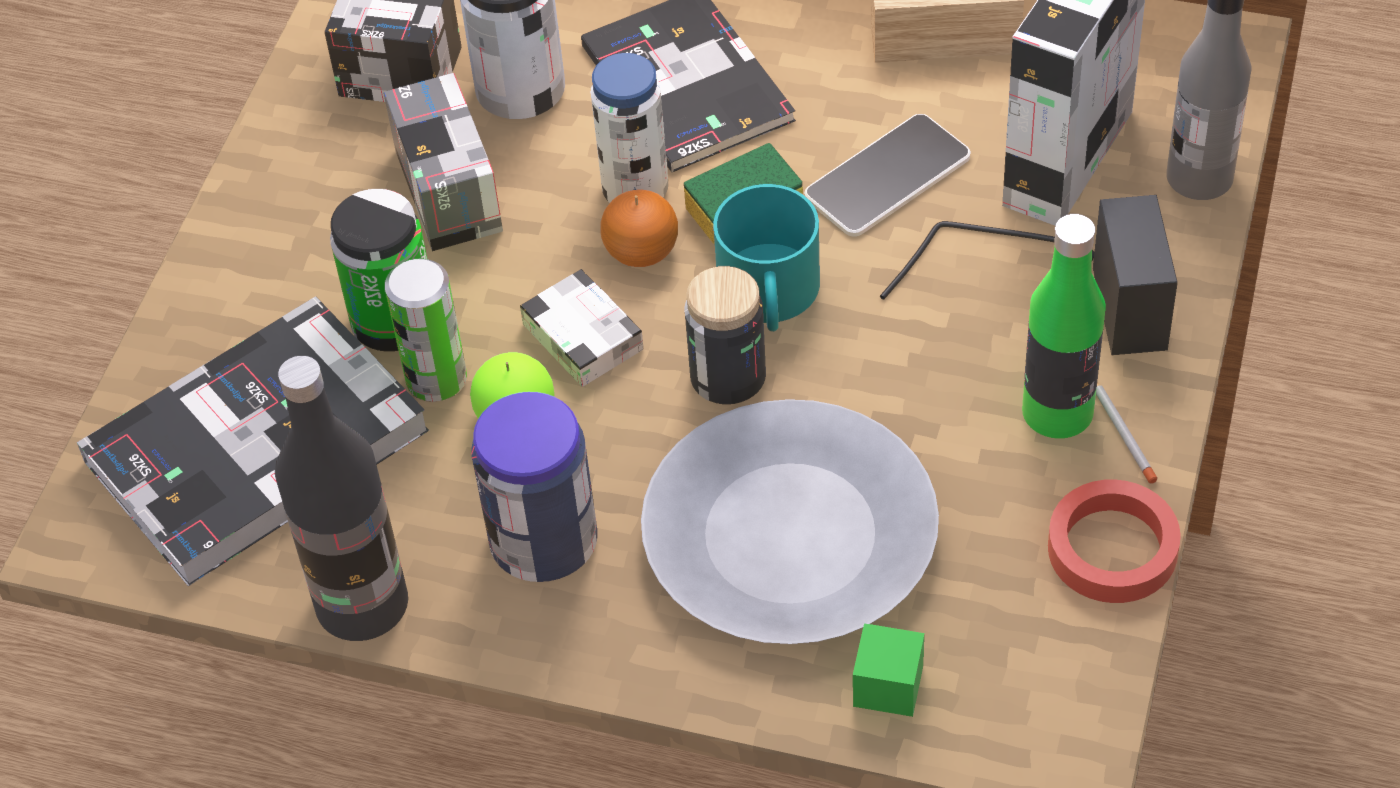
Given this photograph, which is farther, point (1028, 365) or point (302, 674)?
point (302, 674)

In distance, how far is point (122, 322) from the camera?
3.521 metres

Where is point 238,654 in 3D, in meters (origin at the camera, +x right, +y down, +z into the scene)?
(-0.554, 0.313, 3.193)

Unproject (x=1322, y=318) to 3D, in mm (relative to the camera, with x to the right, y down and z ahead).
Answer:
(802, -97, 3426)

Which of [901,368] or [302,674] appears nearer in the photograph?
[901,368]

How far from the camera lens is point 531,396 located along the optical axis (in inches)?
82.06

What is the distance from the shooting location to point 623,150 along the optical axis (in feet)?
7.634

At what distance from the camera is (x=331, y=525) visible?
6.568 feet

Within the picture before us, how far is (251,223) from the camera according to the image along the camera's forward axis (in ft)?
7.906

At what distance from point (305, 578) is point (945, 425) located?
0.548 metres

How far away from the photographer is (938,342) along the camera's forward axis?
90.04 inches

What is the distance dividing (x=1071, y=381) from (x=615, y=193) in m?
0.468

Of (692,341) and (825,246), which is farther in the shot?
(825,246)

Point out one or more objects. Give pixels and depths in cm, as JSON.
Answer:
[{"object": "pen", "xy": [1125, 434], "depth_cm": 220.7}]

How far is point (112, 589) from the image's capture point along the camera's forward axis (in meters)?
2.172

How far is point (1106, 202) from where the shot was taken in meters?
2.253

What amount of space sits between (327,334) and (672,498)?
345mm

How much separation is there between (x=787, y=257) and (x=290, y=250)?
0.463 metres
